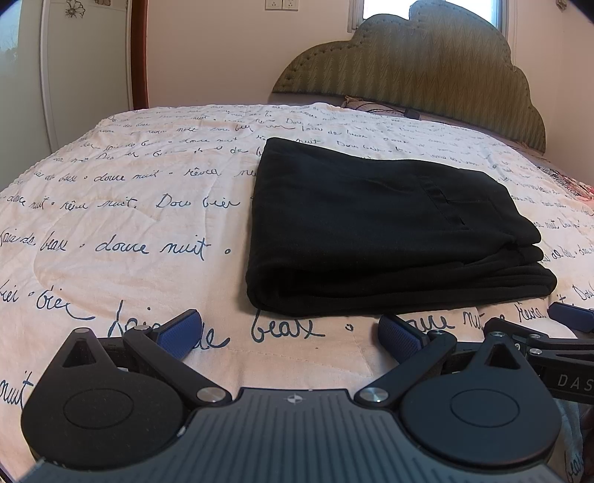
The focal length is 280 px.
The picture puts the spot at [219, 234] at a depth of 0.20 meters.
Along the camera's viewing axis, the spot at [420, 78] is 1.26 meters out.
Between the spot at [217, 194] and the spot at [410, 54], the distance is 1.57 meters.
When the spot at [479, 58] and the spot at [217, 194] are compared by distance to the camera, the closer is the spot at [217, 194].
Relative to the camera, the spot at [232, 231] sits at a depth of 0.20 meters.
